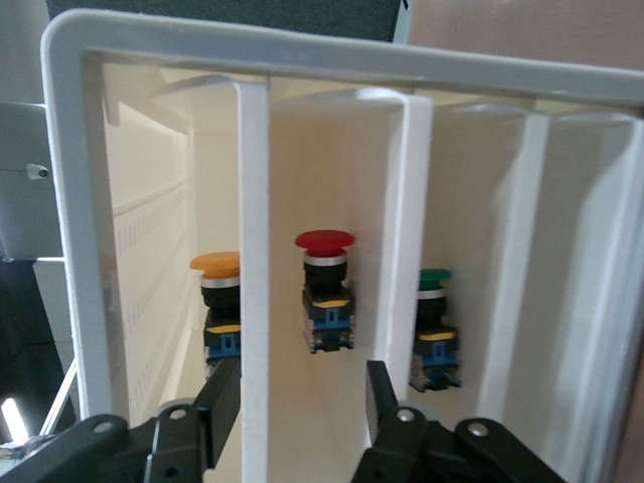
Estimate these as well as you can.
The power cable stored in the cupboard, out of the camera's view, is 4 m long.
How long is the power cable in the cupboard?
The power cable in the cupboard is 4 m long.
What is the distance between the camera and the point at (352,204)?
25.6cm
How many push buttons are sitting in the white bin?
There are three push buttons in the bin.
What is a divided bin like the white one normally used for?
It is normally used to store and sort small parts in separate compartments.
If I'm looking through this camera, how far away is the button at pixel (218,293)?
24.5cm
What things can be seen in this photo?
A white bin with dividers, mushroom-shaped push buttons, black gripper fingers and a bright light
